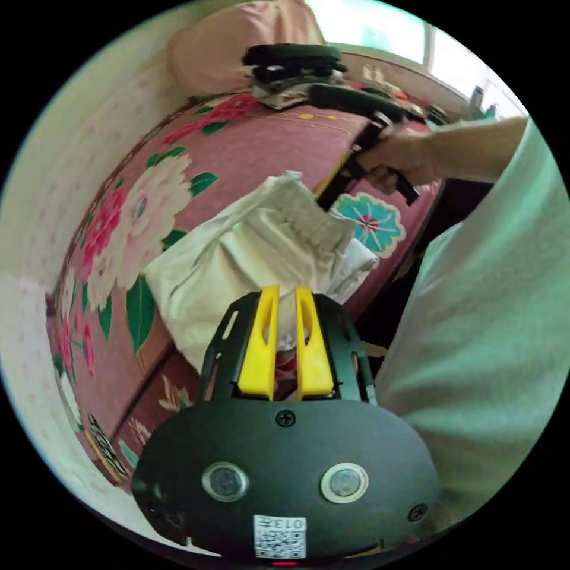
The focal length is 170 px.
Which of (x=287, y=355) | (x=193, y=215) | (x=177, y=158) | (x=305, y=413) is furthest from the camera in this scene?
(x=177, y=158)

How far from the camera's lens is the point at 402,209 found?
289 millimetres

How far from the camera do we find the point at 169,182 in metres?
0.426

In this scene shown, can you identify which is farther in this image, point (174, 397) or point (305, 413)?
point (174, 397)

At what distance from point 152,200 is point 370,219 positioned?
0.668 m

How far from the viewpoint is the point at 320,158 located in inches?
13.25

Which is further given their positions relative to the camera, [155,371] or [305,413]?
[155,371]

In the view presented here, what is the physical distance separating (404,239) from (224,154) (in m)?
0.549

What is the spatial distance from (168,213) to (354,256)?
1.619ft

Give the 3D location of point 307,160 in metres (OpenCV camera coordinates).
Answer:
(0.051, -0.321, 0.341)

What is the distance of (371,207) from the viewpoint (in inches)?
11.59

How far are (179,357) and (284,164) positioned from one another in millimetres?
500

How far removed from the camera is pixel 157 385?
0.279 meters

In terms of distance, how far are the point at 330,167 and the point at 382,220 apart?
179 millimetres

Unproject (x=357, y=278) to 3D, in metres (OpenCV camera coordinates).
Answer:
(0.110, -0.018, 0.248)

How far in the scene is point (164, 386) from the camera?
0.276 meters

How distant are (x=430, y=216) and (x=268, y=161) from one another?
0.428 m

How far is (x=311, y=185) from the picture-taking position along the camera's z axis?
0.319 meters

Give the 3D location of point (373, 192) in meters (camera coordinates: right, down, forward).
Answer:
(0.188, -0.213, 0.300)

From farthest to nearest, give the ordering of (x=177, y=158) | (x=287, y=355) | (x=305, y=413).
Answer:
1. (x=177, y=158)
2. (x=287, y=355)
3. (x=305, y=413)

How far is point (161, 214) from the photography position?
387 millimetres

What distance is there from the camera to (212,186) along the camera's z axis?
0.368 meters

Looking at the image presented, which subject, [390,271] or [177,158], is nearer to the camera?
[390,271]
